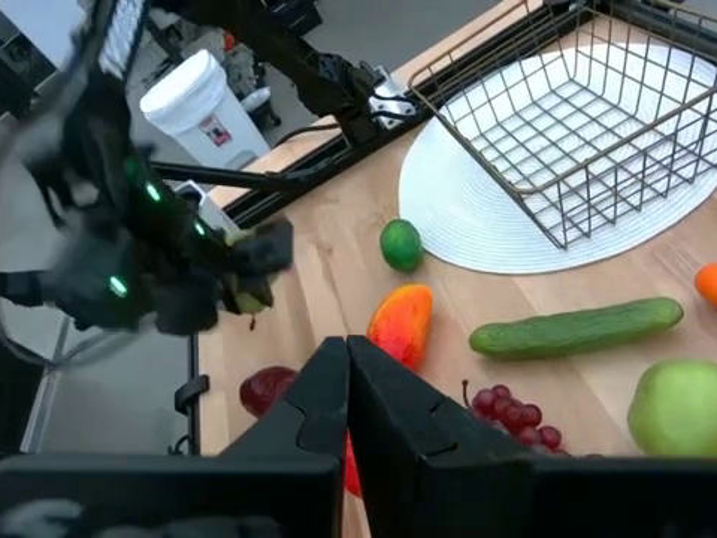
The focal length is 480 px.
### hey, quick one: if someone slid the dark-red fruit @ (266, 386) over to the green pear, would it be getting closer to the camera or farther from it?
closer

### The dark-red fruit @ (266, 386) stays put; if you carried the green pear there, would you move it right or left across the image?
left

